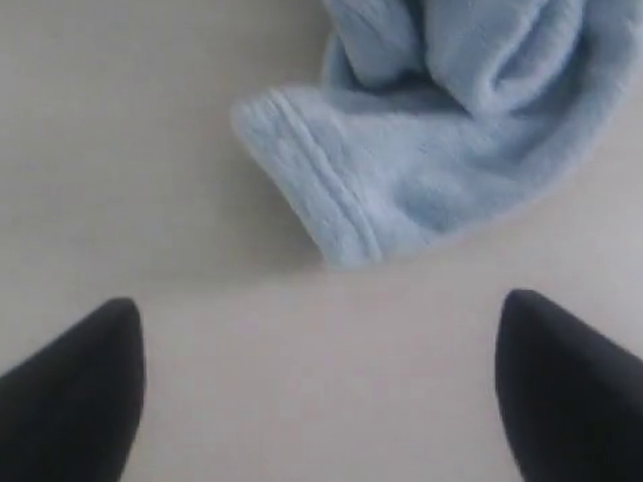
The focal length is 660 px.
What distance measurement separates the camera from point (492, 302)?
302mm

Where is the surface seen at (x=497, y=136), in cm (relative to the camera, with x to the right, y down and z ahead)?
(7.7, -4.6, 29.1)

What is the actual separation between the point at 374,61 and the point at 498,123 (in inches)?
2.41

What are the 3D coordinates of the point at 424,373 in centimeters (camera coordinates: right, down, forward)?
(4.2, 5.4, 28.0)

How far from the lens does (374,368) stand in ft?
0.895

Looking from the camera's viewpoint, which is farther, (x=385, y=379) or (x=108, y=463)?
(x=385, y=379)

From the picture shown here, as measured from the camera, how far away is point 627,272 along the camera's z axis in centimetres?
33.2

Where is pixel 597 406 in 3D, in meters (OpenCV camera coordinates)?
(0.035, 0.021, 0.088)

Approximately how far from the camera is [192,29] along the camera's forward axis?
0.965 feet

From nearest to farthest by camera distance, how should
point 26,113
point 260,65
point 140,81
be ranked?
point 26,113 → point 140,81 → point 260,65

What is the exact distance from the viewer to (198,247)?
26.4 cm

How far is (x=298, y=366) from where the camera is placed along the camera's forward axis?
0.263m

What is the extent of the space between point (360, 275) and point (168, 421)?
9.6 cm

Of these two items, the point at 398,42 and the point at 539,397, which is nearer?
the point at 539,397

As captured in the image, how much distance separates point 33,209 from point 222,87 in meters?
0.094

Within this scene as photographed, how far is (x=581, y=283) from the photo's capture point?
12.66 inches

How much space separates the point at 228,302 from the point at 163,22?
12.9 centimetres

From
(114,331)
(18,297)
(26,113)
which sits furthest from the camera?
(26,113)

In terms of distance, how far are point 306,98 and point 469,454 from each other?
0.157 meters

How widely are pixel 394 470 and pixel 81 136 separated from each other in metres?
0.178

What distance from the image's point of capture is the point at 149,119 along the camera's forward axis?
0.897 ft

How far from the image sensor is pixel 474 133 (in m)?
0.286

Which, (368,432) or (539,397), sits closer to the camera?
(539,397)
